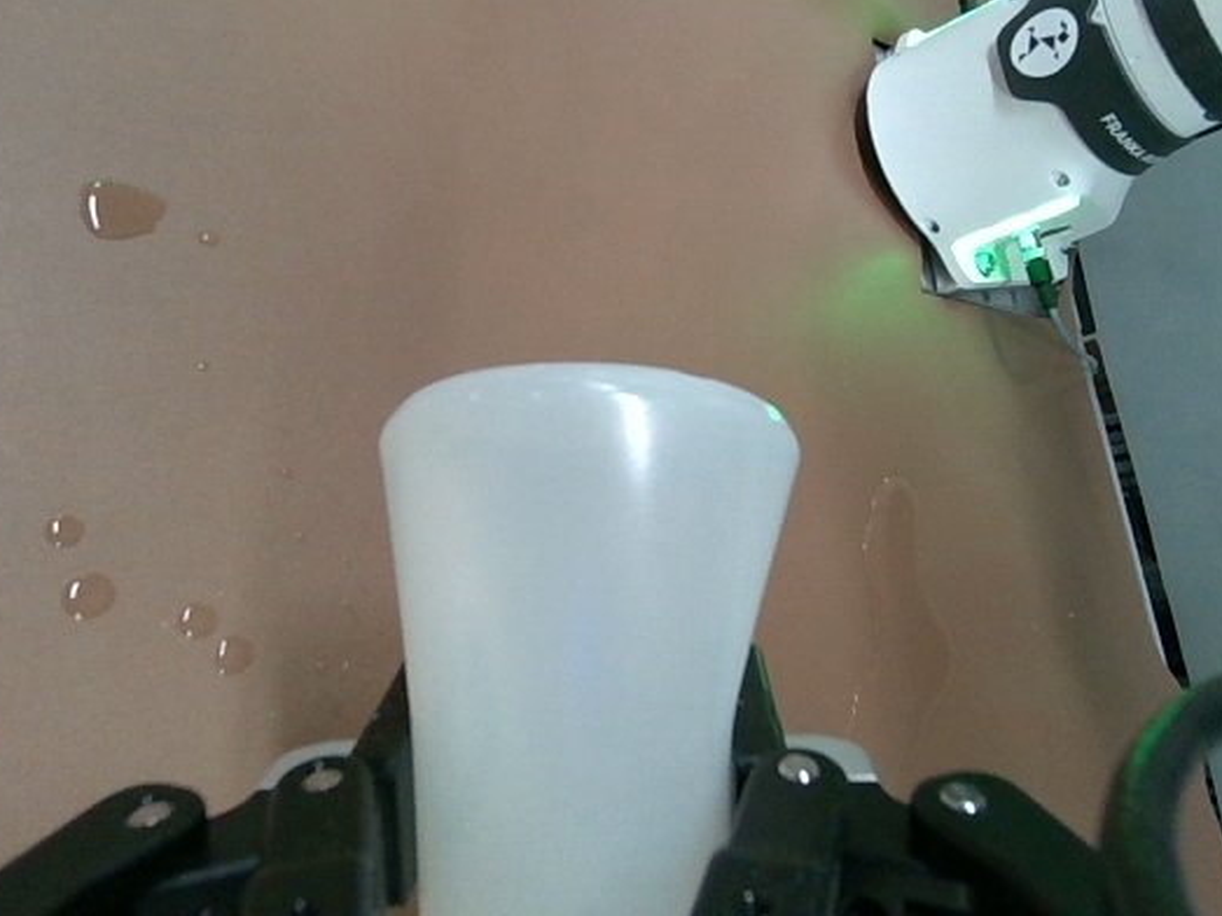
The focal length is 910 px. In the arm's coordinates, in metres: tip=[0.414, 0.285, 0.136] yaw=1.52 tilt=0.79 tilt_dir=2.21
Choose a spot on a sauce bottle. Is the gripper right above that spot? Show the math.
Sauce bottle: at (589, 590)
Where the gripper would land: (314, 692)
Error right in the picture: about -0.027 m, ignoring height (the point only appears right of the landing spot because of the viewpoint)
Error up in the picture: about 0.013 m
Picture right, in the arm's axes = (cos(yaw), sin(yaw)) = (cos(1.52), sin(1.52)) = (0.051, 0.999)
Picture up, in the arm's axes = (-sin(yaw), cos(yaw)) = (-0.999, 0.051)
Move = error right * picture right + error up * picture up = -0.027 * (0.051, 0.999) + 0.013 * (-0.999, 0.051) = (-0.014, -0.026) m
Target = tip + move = (0.414, 0.285) + (-0.014, -0.026) = (0.400, 0.259) m
Distance to move = sqrt((-0.014)^2 + (-0.026)^2) = 0.030 m
Lined up (within 0.02 m)? 0.030 >= 0.02, so no
